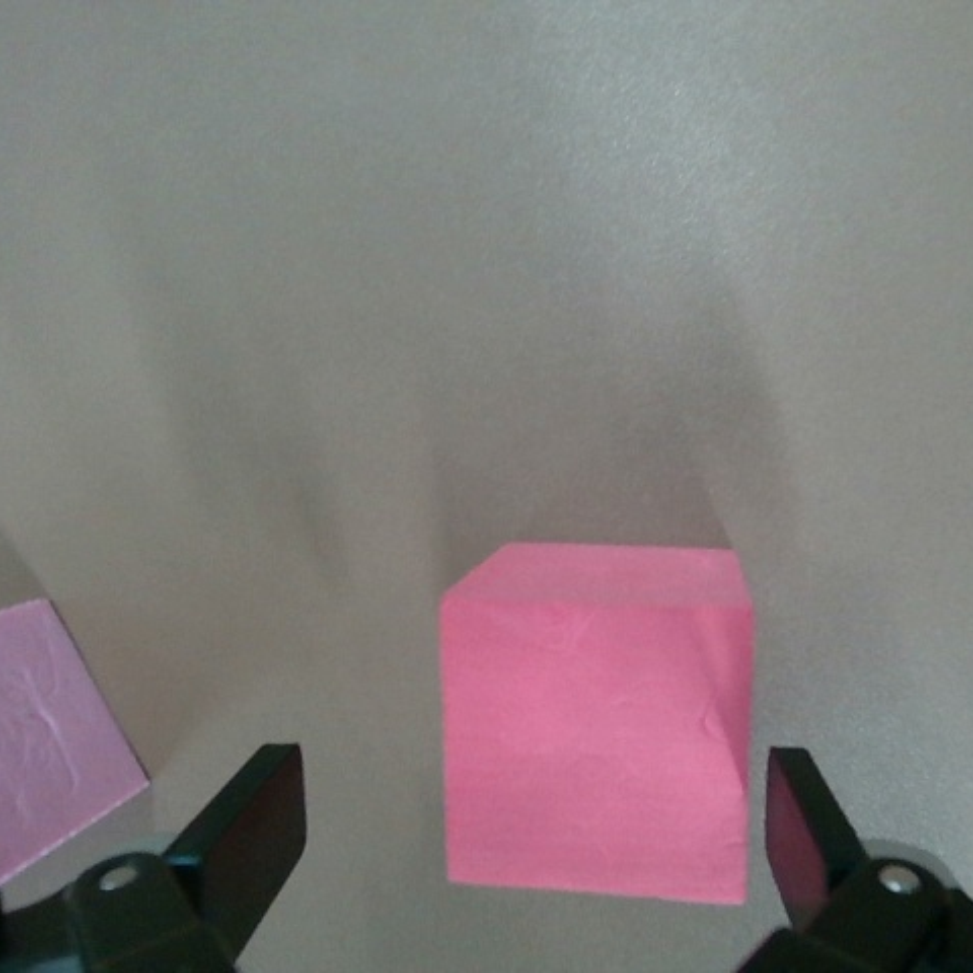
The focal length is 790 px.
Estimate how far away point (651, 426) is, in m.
0.20
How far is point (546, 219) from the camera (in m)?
0.20
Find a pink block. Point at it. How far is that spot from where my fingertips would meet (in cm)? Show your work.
Where the fingertips would meet: pixel (534, 792), depth ≈ 16.4 cm
Pink block: pixel (599, 663), depth ≈ 14.6 cm
Forward = object depth − fingertip depth = 14.6 − 16.4 = -1.8 cm
Right of the fingertips ≈ 1.3 cm
Down from the fingertips ≈ -3.1 cm
Distance = √(forward² + right² + down²) = √((-1.8)² + 1.3² + (-3.1)²) = 3.8 cm
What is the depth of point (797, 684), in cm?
20.2
